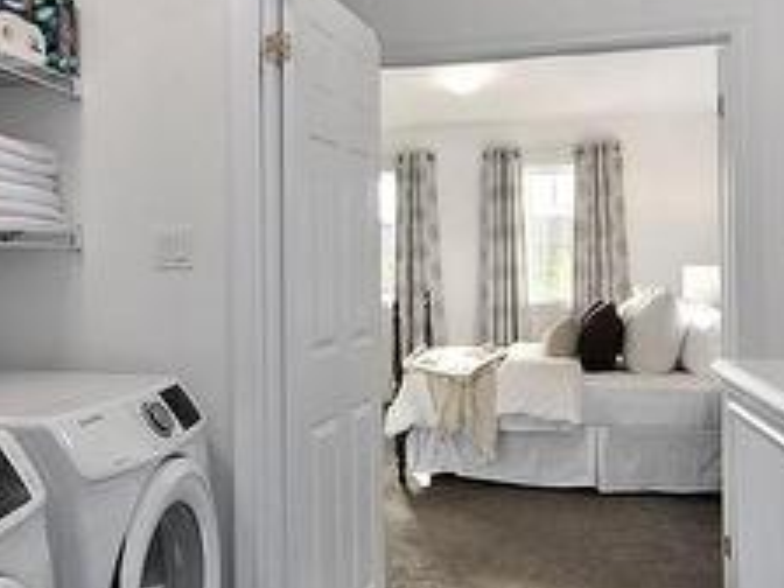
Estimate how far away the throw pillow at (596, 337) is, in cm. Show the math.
Edges: (604, 301), (596, 373)
True size: about 40.4 cm
Apparent size = sqrt((604 - 596)^2 + (373 - 301)^2) = 72 px
Focal length: about 890 px
Distance from the camera = focal length * true size / apparent size = 890 * 40.4 / 72 = 499.4 cm
